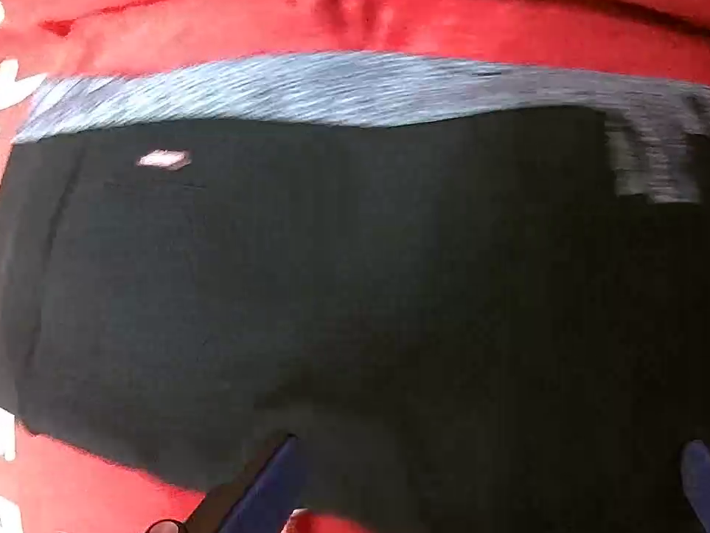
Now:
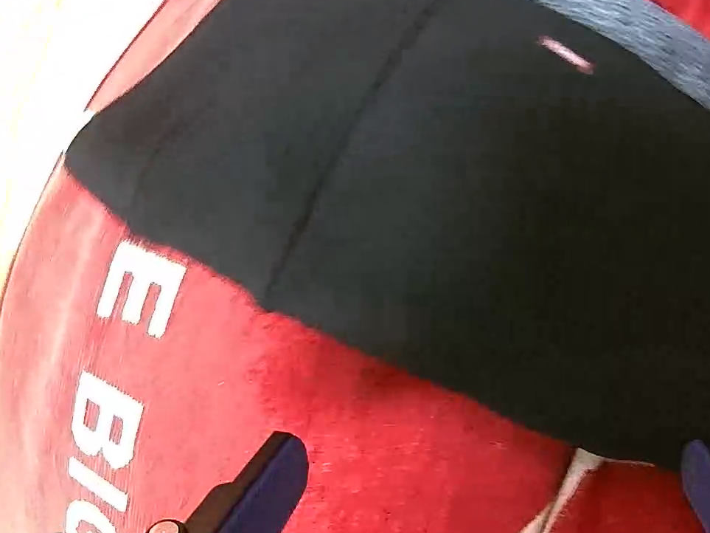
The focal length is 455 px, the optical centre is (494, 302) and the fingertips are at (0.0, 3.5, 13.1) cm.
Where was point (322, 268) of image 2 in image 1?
[45, 399]
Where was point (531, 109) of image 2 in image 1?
[138, 226]
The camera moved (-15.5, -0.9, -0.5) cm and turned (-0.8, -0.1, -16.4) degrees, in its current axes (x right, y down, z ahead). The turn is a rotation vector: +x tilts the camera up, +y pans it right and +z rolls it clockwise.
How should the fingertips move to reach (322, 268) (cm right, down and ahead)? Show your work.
In image 1: (45, 399)
Lens distortion: too large to triangulate
Estimated depth ~ 13.9 cm
Right of the camera ~ -5.5 cm
Down from the camera ~ -1.1 cm
From the fingertips = (right, down, depth) - fingertips = (-5.5, -1.1, 13.9) - (0.0, 3.5, 13.1) = (-5.5, -4.6, 0.8) cm
Would closing now pinch that exact spot? no
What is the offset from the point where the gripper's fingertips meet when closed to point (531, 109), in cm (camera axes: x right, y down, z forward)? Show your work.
In image 1: (138, 226)
Lens distortion: too large to triangulate
Estimated depth ~ 17.0 cm
Right of the camera ~ 1.5 cm
Down from the camera ~ -7.7 cm
From the fingertips = (right, down, depth) - fingertips = (1.5, -7.7, 17.0) - (0.0, 3.5, 13.1) = (1.5, -11.2, 3.9) cm
Would closing now pinch that exact spot? no
